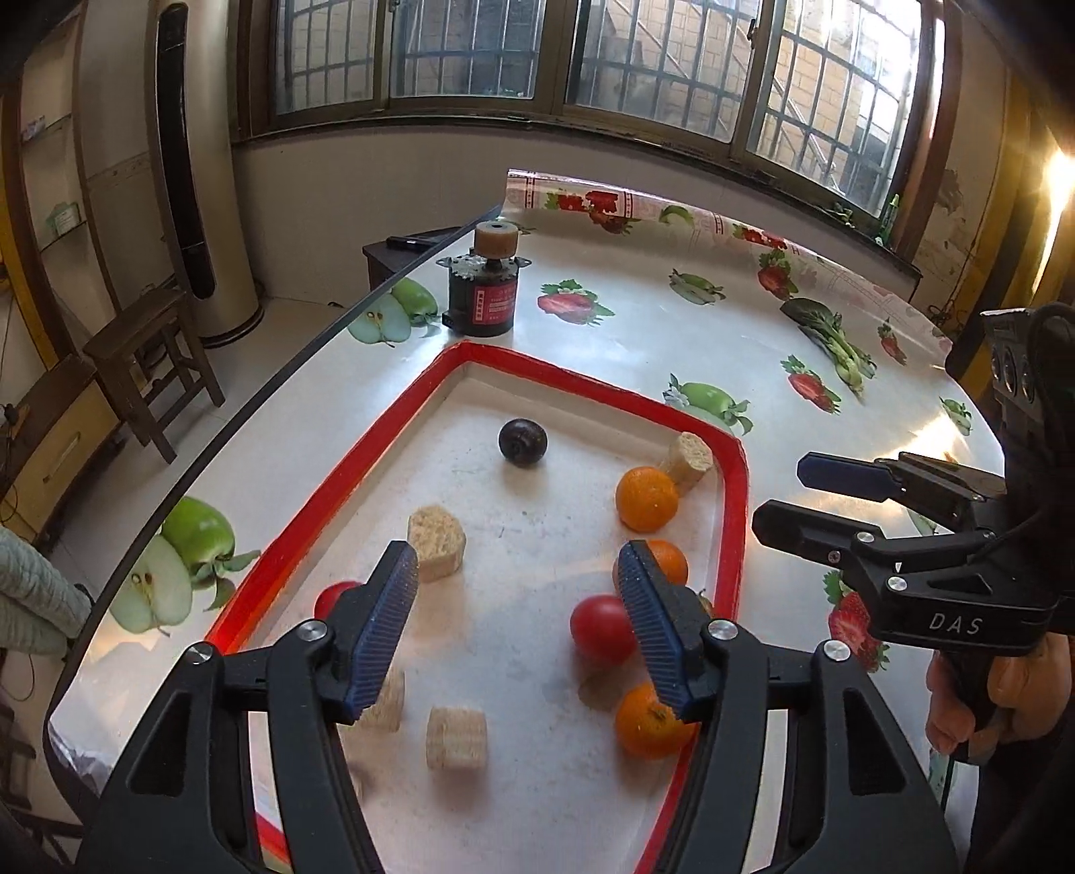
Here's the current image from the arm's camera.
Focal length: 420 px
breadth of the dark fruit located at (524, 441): 3 cm.
